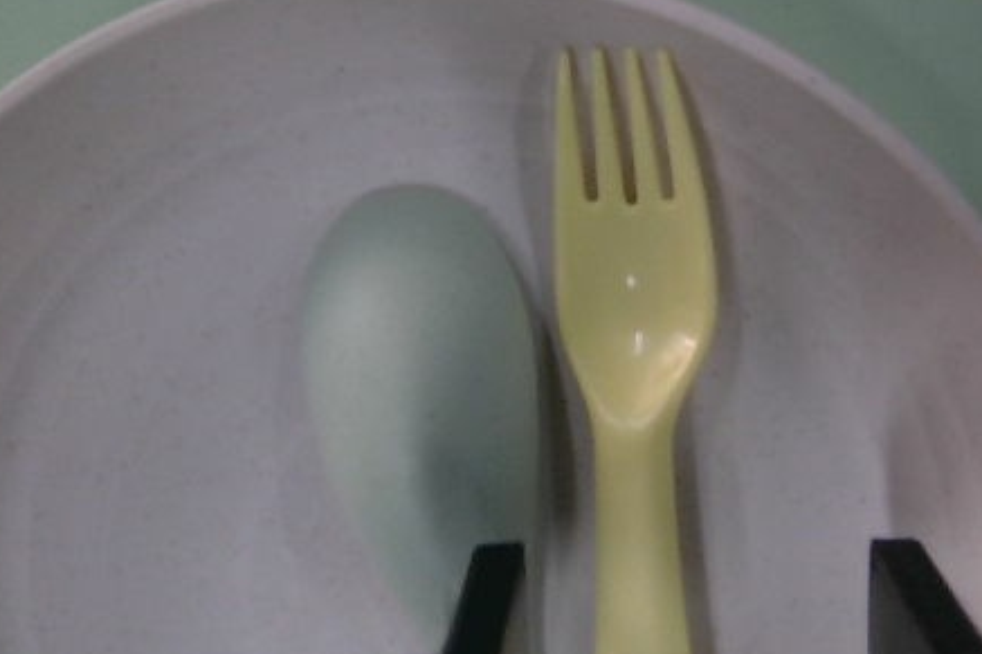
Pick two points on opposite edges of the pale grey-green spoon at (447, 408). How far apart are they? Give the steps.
True size ≈ 3.6 cm
Endpoints: (314, 421), (542, 400)
Size in pixels = √((542 − 314)² + (421 − 400)²) = 229 px
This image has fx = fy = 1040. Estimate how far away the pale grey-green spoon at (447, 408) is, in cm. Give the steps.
Depth = focal length × true size / size in pixels = 1040 × 3.6 / 229 = 16.3 cm
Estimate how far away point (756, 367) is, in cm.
16.7
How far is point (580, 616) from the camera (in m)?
0.174
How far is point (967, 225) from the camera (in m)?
0.150
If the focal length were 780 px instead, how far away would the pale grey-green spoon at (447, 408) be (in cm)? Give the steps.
Depth = focal length × true size / size in pixels = 780 × 3.6 / 229 = 12.3 cm
